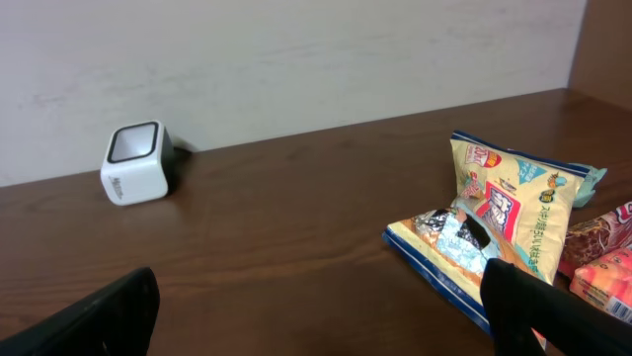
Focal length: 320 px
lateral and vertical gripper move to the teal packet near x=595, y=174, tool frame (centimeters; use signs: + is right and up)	30, -7
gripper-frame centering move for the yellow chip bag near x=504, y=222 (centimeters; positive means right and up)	18, -10
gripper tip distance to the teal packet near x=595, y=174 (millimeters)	390
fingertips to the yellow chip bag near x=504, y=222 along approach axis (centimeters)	19
